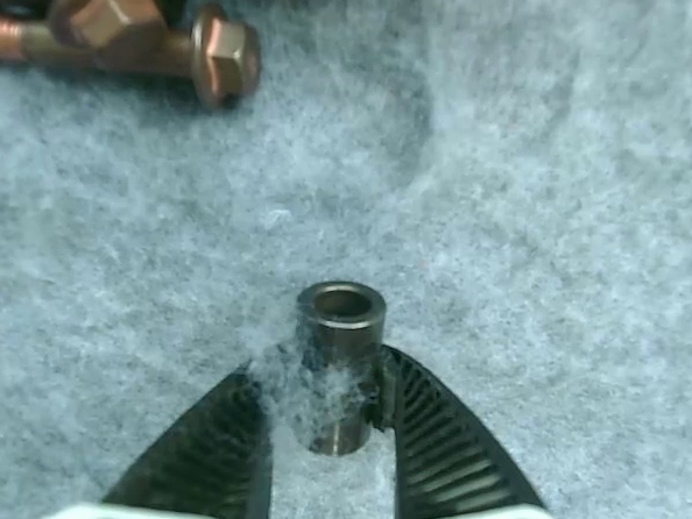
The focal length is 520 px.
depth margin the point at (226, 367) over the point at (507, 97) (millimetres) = 24
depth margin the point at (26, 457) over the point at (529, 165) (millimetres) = 34
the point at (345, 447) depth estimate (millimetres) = 110
